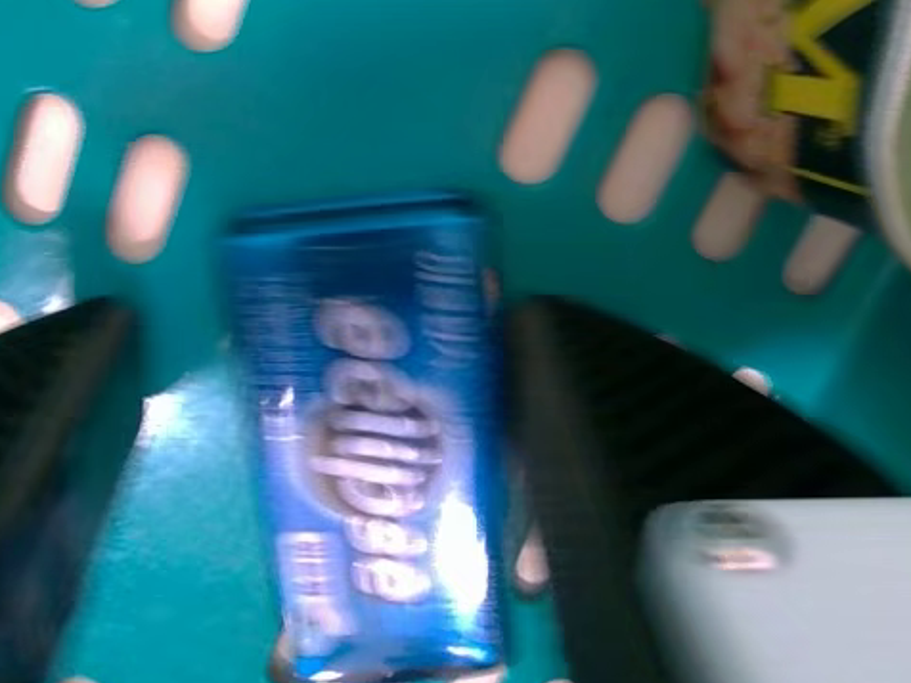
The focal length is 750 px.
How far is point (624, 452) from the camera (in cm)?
8.6
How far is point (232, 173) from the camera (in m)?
0.121
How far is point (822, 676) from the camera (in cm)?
5.6
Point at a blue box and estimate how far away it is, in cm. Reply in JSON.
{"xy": [372, 437], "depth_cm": 12.0}
